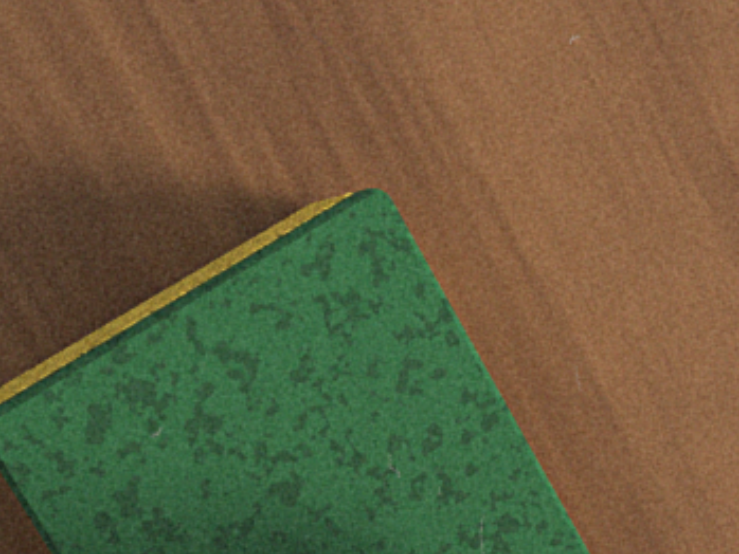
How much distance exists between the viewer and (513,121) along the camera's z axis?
17.6 centimetres

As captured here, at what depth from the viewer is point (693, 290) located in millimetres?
187

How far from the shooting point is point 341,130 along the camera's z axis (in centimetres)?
16.7

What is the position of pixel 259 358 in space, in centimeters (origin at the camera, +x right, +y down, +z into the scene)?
(-1.4, 1.0, 13.1)

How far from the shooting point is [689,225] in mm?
186

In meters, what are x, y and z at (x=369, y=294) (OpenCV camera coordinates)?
(0.000, 0.002, 0.135)

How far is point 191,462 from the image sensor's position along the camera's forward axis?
128mm

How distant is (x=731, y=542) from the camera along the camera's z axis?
189 mm

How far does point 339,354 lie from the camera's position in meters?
0.13

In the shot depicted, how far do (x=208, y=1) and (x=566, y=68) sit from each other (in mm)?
63

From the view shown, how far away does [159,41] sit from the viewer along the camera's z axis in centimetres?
15.8

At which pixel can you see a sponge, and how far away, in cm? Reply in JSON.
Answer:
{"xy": [312, 508], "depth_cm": 13.3}
